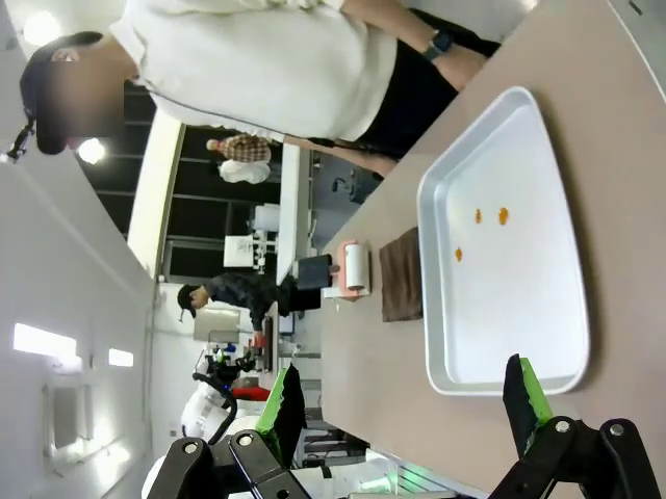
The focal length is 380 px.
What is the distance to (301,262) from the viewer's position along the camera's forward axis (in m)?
0.920

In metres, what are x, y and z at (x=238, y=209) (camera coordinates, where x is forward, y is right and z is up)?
(6.491, -1.553, 0.902)

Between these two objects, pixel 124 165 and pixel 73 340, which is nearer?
pixel 73 340

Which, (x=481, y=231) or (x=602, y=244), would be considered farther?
(x=481, y=231)

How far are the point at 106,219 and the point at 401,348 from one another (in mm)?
3767

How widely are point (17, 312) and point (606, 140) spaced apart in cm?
271.5

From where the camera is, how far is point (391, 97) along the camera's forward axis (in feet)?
2.250

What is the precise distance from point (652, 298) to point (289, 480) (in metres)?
0.314

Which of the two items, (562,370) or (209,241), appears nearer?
(562,370)

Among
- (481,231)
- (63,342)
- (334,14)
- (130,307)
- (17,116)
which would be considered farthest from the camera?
(130,307)

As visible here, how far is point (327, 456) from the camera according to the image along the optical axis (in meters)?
2.344

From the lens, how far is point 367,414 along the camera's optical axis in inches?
32.10

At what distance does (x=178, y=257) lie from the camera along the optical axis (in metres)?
6.130

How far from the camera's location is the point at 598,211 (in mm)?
296

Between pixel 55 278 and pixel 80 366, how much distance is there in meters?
0.913

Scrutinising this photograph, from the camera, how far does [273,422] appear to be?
0.318ft

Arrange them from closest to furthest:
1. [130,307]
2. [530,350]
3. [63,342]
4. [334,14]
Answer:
[530,350] < [334,14] < [63,342] < [130,307]

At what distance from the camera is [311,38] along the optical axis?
0.598 m

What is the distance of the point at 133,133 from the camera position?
18.879 feet

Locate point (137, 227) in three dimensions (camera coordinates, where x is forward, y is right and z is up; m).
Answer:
(5.660, -3.089, 0.550)

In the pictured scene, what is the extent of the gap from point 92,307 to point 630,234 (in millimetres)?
3860

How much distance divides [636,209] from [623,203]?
0.68 inches

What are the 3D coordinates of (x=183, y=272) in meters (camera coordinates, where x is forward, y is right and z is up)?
(6.132, -2.437, -0.203)
